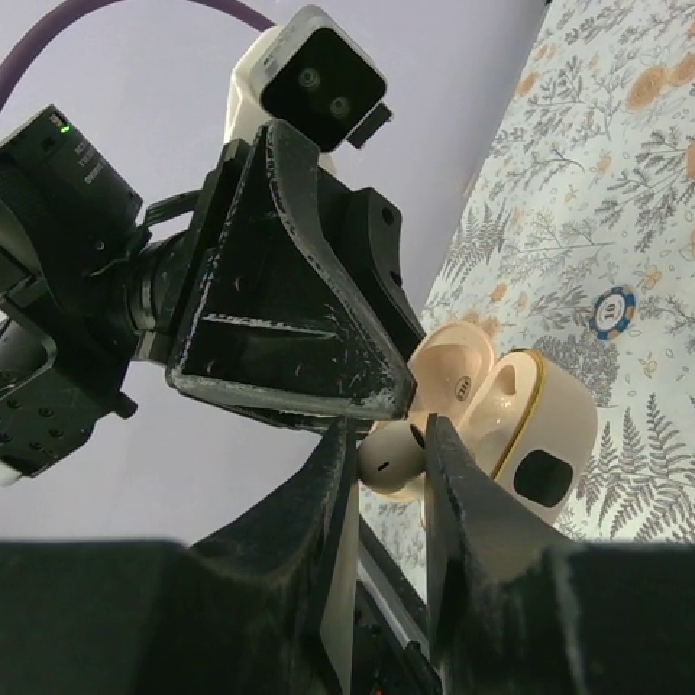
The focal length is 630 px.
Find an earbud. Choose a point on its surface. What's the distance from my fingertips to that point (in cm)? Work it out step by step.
Where the fingertips would meet: at (391, 431), depth ≈ 14.9 cm
Earbud: at (391, 462), depth ≈ 14.3 cm
Ahead = object depth - fingertip depth = 14.3 - 14.9 = -0.6 cm
Right of the fingertips ≈ 0.0 cm
Down from the fingertips ≈ 0.6 cm
Straight-line distance = √(ahead² + right² + down²) = √((-0.6)² + 0.0² + 0.6²) = 0.8 cm
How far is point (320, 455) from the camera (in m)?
0.118
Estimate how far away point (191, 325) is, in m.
0.201
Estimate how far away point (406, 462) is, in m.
0.144
